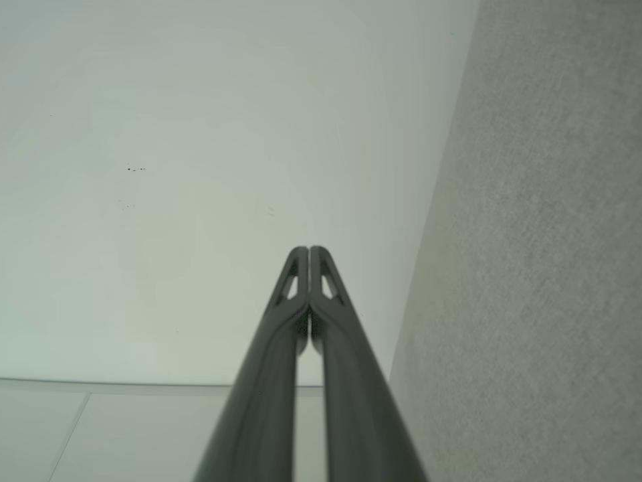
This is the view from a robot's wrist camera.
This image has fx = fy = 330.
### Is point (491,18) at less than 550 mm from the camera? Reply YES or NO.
YES

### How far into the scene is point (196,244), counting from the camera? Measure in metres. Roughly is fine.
0.54 m

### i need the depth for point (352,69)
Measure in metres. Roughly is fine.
0.43 m

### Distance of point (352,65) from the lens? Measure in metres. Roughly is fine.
0.43 m

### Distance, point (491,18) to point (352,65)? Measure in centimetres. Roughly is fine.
21 cm

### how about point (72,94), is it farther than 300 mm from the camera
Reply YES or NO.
YES

